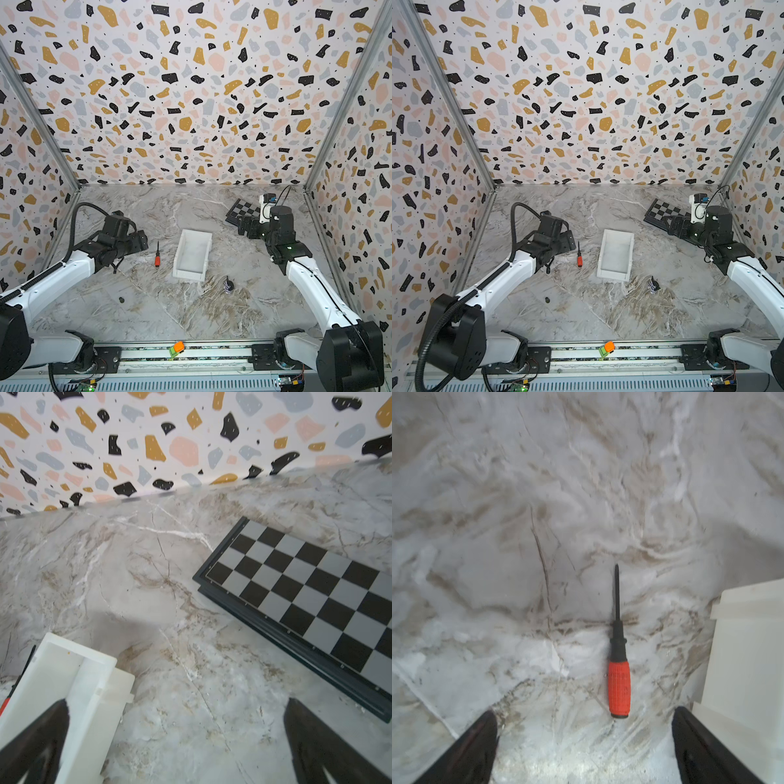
Is the bin near (x=59, y=680) found on the right side of the jaws from the camera's view? (yes/no) -> No
if the hand moves 4 in straight ahead, does it still fall short of the bin near (x=59, y=680)
(yes/no) -> Yes
What is the distance between the camera and the black-and-grey chequered board near (x=327, y=595), in inches? -> The black-and-grey chequered board near (x=327, y=595) sits 10 in from the camera.
Align with the black-and-grey chequered board near (x=327, y=595): left or right? -> Aligning the TCP with the black-and-grey chequered board near (x=327, y=595) requires a shift to the right.
